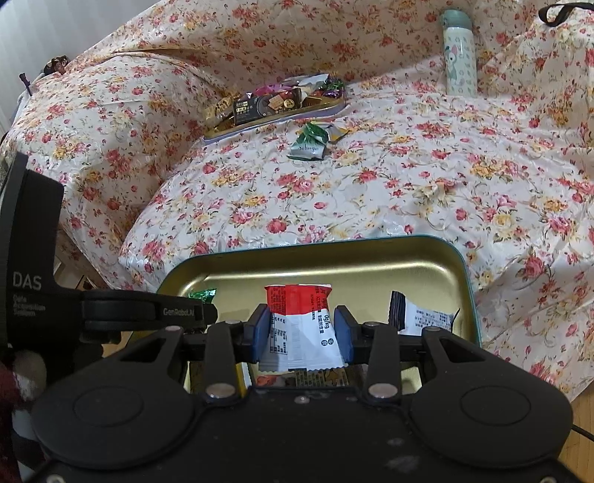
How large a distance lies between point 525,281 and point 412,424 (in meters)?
0.23

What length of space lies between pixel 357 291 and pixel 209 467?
8.43 inches

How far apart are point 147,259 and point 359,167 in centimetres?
31.6

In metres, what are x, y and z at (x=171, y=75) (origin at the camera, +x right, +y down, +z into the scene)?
(-0.306, -0.387, 0.504)

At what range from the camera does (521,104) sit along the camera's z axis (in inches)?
13.03

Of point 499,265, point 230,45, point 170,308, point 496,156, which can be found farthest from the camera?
point 230,45

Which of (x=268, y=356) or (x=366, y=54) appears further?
(x=366, y=54)

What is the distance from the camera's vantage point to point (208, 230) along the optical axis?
0.34 m

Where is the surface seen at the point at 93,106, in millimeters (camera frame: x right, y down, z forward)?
(-427, -278, 390)

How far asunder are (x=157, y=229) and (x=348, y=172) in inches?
11.43

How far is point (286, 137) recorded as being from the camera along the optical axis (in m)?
0.47

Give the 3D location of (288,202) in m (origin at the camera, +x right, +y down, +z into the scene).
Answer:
(-0.018, -0.049, 0.331)

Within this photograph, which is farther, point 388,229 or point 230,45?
point 230,45

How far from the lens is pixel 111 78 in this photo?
428mm

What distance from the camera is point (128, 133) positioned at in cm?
42.2

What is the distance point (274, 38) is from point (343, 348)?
61.8 cm

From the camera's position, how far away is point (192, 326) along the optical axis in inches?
6.05

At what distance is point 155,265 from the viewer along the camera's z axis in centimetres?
33.7

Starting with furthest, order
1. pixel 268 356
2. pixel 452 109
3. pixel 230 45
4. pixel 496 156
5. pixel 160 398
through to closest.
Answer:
pixel 230 45 → pixel 452 109 → pixel 496 156 → pixel 268 356 → pixel 160 398

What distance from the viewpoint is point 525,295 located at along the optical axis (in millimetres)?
197

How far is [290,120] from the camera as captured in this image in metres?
0.47

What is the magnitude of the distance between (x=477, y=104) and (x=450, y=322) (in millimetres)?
419

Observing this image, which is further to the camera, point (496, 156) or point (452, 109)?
point (452, 109)
